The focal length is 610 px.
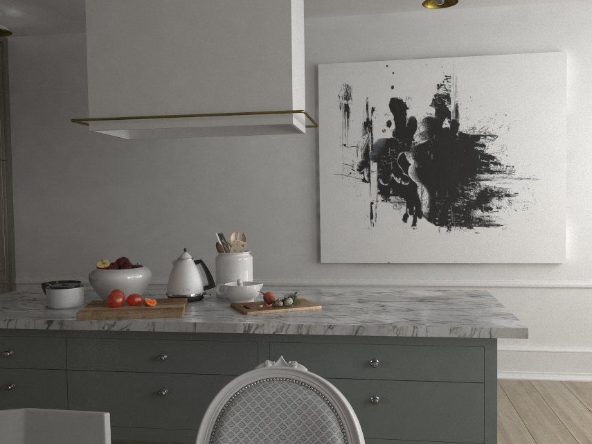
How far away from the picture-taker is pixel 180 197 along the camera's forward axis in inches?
168

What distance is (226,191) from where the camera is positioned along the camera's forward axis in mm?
4225

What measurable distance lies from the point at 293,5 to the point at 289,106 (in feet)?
1.45

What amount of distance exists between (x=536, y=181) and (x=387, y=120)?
1.01 metres

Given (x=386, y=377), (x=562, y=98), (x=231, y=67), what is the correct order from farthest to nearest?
1. (x=562, y=98)
2. (x=231, y=67)
3. (x=386, y=377)

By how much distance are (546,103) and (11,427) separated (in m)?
3.58

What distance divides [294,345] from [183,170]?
2.27 metres

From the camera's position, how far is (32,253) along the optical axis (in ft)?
14.6

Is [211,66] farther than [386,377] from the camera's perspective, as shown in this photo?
Yes

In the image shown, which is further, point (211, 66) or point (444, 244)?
point (444, 244)

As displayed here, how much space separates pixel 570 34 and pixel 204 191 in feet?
8.40

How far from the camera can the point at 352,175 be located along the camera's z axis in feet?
13.3

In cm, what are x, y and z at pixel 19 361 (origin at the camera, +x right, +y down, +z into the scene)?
(-112, 56, 246)

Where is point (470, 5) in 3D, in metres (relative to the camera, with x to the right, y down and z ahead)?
(1.10, -1.36, 3.89)

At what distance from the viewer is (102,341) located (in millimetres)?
2406

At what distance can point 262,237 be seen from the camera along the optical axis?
165 inches

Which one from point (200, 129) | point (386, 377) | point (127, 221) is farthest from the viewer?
point (127, 221)

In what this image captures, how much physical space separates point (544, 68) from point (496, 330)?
2368 millimetres

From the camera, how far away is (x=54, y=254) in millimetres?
4425

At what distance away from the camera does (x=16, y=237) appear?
14.6 feet

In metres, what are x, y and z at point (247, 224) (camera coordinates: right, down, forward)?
(-0.33, 0.02, 4.21)

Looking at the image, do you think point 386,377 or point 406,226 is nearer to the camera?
point 386,377

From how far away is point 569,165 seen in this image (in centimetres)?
390
